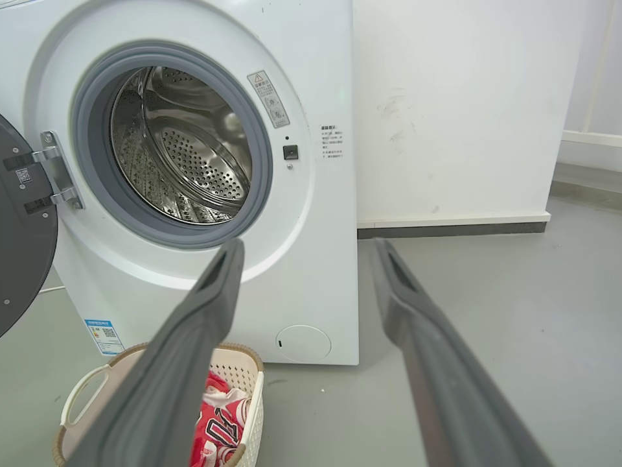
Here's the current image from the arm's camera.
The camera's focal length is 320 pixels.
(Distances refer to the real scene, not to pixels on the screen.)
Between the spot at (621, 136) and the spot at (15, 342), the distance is 219.7 cm.
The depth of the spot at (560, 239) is 106.9 cm.
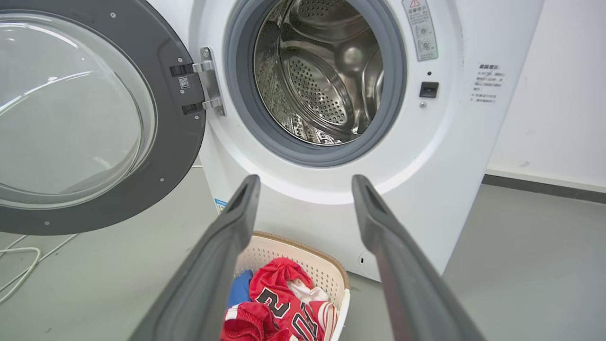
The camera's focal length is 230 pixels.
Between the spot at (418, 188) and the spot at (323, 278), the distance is 28.9 cm.
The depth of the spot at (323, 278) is 51.8 cm.
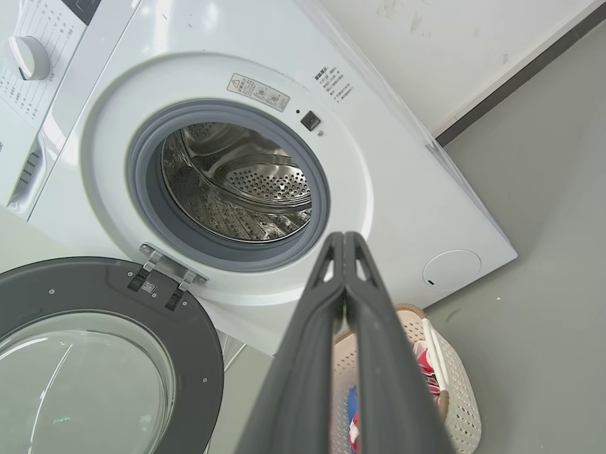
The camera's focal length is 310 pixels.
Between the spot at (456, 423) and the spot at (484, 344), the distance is 19.9 cm.
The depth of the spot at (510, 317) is 52.3 cm.
